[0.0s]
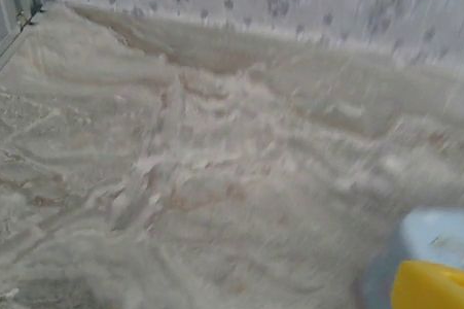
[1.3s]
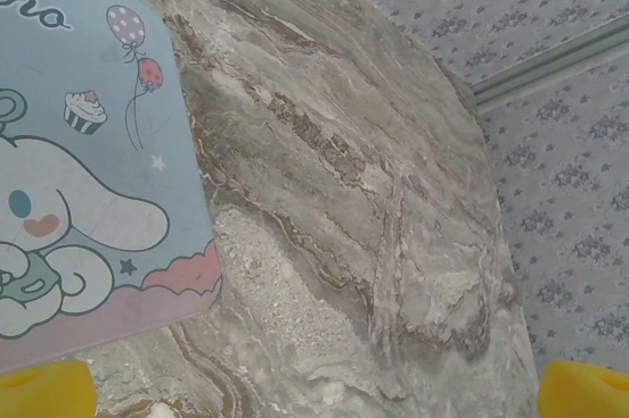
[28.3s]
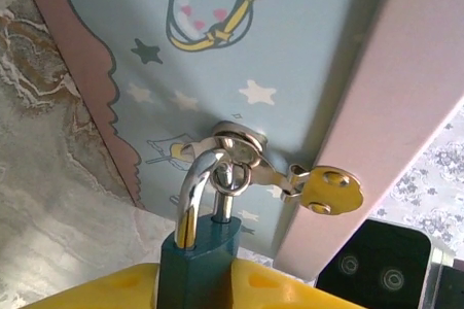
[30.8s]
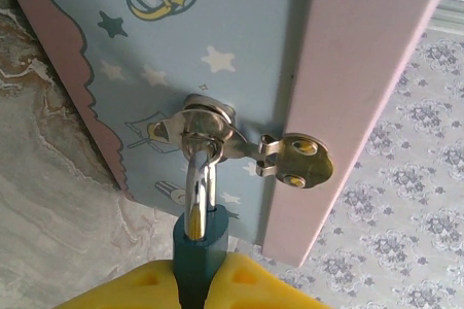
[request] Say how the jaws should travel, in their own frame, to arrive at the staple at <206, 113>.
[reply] 0.003 m right, 0.042 m up, 0.003 m forward
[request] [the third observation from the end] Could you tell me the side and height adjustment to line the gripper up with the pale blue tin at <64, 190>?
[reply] 0.078 m left, 0.020 m up
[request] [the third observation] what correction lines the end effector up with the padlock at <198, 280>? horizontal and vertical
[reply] 0.001 m right, 0.012 m up
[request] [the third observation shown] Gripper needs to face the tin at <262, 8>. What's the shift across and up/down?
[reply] 0.010 m right, 0.063 m up
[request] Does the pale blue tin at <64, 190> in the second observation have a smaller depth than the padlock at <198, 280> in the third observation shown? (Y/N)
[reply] N
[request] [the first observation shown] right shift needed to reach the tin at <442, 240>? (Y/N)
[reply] Y
